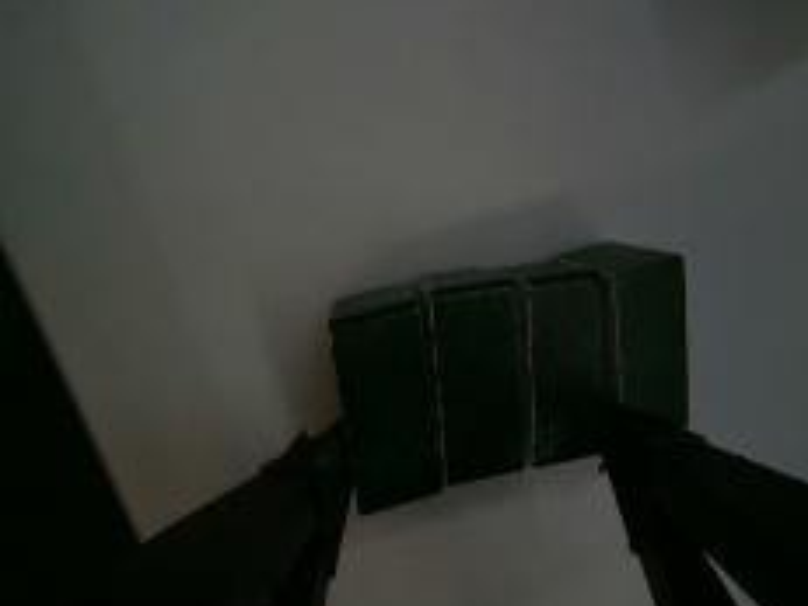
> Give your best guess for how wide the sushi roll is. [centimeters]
2.2cm
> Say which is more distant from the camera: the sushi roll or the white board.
the white board
